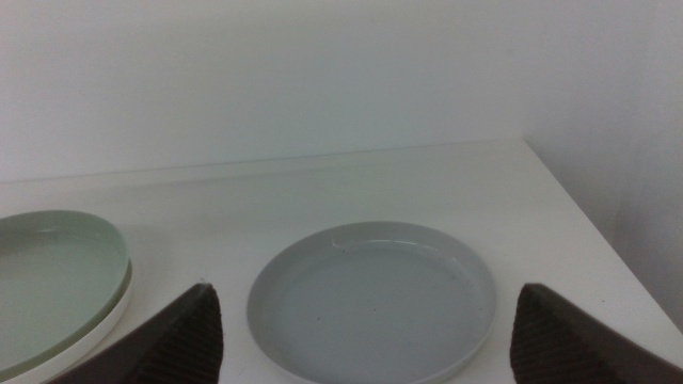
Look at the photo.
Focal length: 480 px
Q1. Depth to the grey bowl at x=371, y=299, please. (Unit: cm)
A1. 37.7

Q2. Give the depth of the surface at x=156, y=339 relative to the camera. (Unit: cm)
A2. 8.7

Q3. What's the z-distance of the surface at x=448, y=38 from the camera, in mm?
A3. 576

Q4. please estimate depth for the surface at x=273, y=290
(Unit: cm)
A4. 39.0

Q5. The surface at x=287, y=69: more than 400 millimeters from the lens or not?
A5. yes

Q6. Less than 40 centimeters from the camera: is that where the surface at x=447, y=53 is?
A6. no

